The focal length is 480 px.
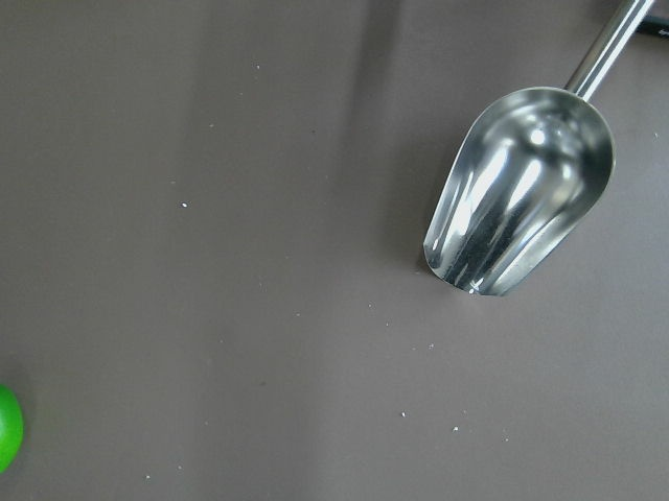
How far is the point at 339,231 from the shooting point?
0.363 meters

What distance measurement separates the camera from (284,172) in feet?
1.200

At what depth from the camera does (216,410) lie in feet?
1.189

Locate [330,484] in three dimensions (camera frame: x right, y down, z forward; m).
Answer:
(-0.004, 0.175, 0.358)

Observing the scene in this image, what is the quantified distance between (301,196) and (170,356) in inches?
6.14

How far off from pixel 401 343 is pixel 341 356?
0.151ft

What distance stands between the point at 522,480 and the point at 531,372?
0.261 ft

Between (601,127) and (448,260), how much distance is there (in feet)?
0.428

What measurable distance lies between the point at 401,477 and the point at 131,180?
0.302 meters

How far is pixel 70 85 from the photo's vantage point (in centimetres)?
37.3

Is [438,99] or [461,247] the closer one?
[461,247]

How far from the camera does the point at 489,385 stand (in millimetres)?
356

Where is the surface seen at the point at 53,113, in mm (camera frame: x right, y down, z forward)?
(-218, -105, 373)

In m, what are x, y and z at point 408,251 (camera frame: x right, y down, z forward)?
(0.054, 0.002, 0.361)

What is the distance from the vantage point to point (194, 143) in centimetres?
36.9

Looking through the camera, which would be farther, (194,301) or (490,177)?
(194,301)

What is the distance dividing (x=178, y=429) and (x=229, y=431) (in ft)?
0.127

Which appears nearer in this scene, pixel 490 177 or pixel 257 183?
pixel 490 177

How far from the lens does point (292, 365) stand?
36.1cm

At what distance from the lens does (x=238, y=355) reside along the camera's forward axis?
14.29 inches

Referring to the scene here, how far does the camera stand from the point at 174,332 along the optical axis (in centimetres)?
36.5
